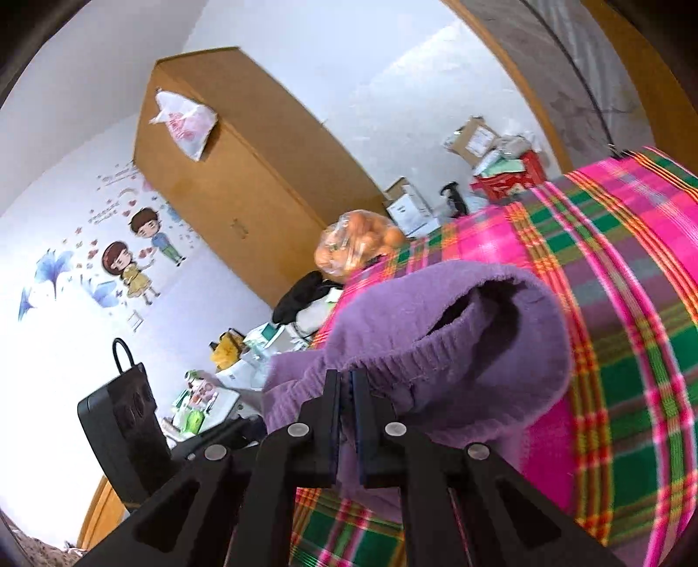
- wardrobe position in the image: 244,175
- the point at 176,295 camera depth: 133.7 centimetres
